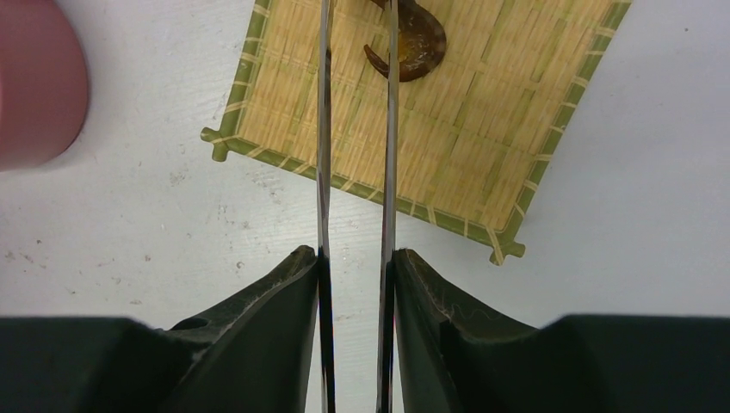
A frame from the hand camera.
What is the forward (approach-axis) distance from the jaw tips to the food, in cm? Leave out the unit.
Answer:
14.9
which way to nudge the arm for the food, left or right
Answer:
right
